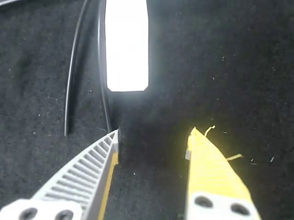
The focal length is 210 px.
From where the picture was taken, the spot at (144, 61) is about 10.5 centimeters away.
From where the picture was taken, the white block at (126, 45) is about 10.3 centimeters away.
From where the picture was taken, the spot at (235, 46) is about 13.2 centimeters away.
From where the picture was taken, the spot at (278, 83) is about 13.5 centimeters away.
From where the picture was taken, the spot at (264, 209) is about 14.5 centimeters away.
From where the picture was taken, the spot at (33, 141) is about 13.9 centimeters away.
